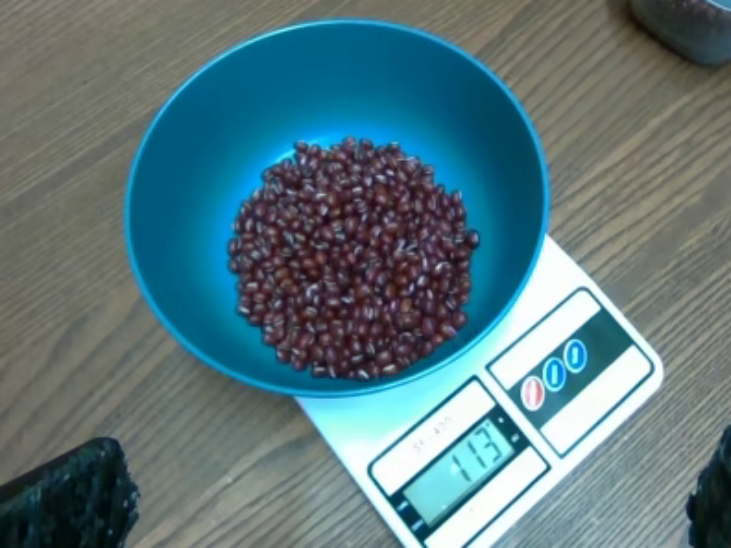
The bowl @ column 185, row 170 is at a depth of 27.3 centimetres.
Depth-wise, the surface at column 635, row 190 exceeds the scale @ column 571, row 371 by 5.2 centimetres.
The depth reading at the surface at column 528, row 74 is 37.3 centimetres.
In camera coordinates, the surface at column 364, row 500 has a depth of 28.9 centimetres.
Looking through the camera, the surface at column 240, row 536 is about 28.9 centimetres away.
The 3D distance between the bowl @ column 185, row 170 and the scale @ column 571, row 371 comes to 20.3 centimetres.
